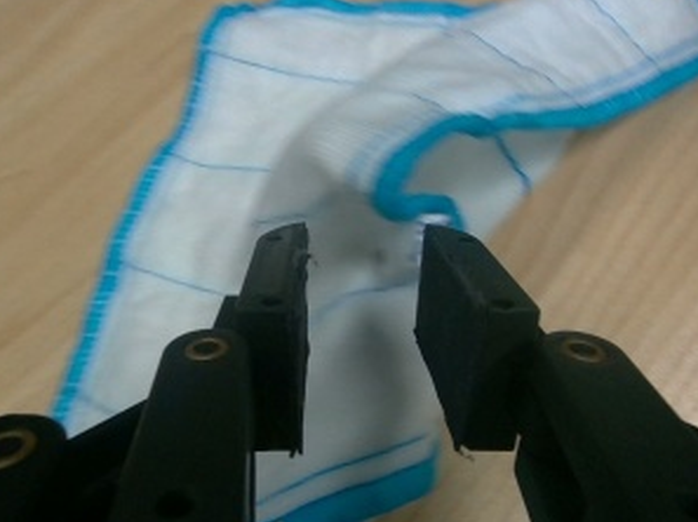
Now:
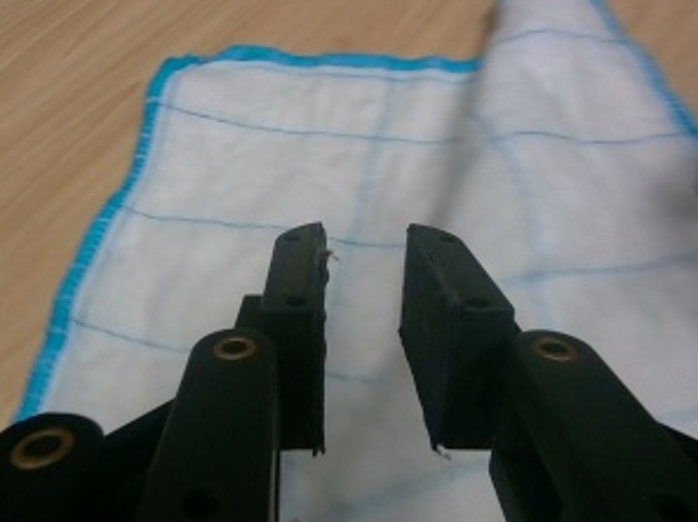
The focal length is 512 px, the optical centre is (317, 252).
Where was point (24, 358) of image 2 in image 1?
[81, 297]
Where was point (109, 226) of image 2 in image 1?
[160, 174]
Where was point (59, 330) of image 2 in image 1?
[112, 273]
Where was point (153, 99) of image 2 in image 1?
[206, 48]
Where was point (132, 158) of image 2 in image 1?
[184, 107]
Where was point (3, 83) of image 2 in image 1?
[61, 33]
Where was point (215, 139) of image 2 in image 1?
[265, 88]
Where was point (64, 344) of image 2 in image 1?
[117, 286]
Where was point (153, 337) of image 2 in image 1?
[201, 281]
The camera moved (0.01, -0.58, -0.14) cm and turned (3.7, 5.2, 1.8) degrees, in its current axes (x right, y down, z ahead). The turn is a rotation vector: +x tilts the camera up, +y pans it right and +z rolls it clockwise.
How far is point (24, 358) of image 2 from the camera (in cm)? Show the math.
Match in image 1: (81, 297)
Lens distortion: small
Corrected for the turn = (81, 297) rotated by (-3.7, -5.2, -1.8) degrees = (22, 342)
Disparity in y = 342 − 358 = -16 px
Pixels from centre = 342 − 252 = 90 px
Depth = (focal length × move down − pixels from centre × move ahead) ÷ disparity = (512 × (-0.58) − 90 × (-0.14)) ÷ (-16) = (-296.96 − (-12.6)) ÷ (-16) = -284.36 ÷ (-16) = 17.8 cm
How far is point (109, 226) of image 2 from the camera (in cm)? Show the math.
Match in image 1: (160, 174)
Lens distortion: small
Corrected for the turn = (160, 174) rotated by (-3.7, -5.2, -1.8) degrees = (107, 211)
Disparity in y = 211 − 226 = -15 px
Pixels from centre = 211 − 252 = -41 px
Depth = (focal length × move down − pixels from centre × move ahead) ÷ disparity = (512 × (-0.58) − (-41) × (-0.14)) ÷ (-15) = (-296.96 − 5.74) ÷ (-15) = -302.7 ÷ (-15) = 20.2 cm
